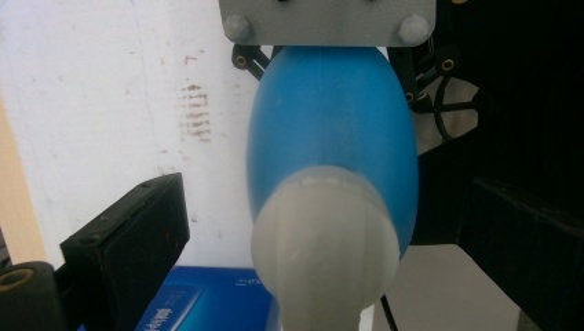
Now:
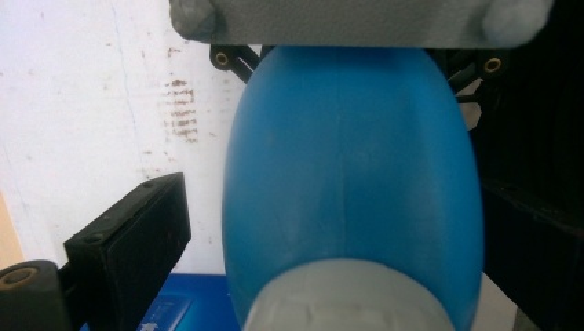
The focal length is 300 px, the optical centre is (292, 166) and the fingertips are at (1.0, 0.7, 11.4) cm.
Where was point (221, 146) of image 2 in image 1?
[231, 145]
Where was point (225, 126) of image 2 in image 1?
[235, 126]
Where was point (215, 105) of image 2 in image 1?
[227, 108]
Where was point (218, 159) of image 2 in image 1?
[228, 157]
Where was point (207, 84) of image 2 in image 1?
[220, 89]
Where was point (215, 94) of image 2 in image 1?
[227, 98]
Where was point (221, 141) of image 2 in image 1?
[231, 140]
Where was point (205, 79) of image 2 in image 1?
[219, 84]
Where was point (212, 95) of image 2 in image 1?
[224, 99]
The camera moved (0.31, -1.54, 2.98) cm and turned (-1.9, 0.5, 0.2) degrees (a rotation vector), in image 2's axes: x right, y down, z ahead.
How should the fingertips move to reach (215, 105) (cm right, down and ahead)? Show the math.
Same point in image 1: (227, 108)
Lens distortion: small
Without the rotation = (227, 108) rotated by (1.9, -0.5, -0.2) degrees = (224, 98)
Shift in x = 224 - 215 = 9 px, too small to triangulate
Estimated depth ≈ 34.4 cm
Right of the camera = (x - centre x) · depth / focal length = (215 - 292) · 34.4 / 300 = -8.8 cm
Down from the camera = (y - centre y) · depth / focal length = (105 - 166) · 34.4 / 300 = -7.0 cm
Offset = (right, down, depth) - fingertips = (-8.8, -7.0, 34.4) - (1.0, 0.7, 11.4) = (-9.8, -7.7, 23.0) cm
Between the fingers? no
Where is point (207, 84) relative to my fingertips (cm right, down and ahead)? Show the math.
Same point in image 1: (220, 89)
Lens distortion: small
Without the rotation = (220, 89) rotated by (1.9, -0.5, -0.2) degrees = (216, 78)
Shift in x = 216 - 207 = 9 px, too small to triangulate
Estimated depth ≈ 33.8 cm
Right of the camera = (x - centre x) · depth / focal length = (207 - 292) · 33.8 / 300 = -9.6 cm
Down from the camera = (y - centre y) · depth / focal length = (84 - 166) · 33.8 / 300 = -9.2 cm
Offset = (right, down, depth) - fingertips = (-9.6, -9.2, 33.8) - (1.0, 0.7, 11.4) = (-10.6, -9.9, 22.4) cm
Between the fingers? no
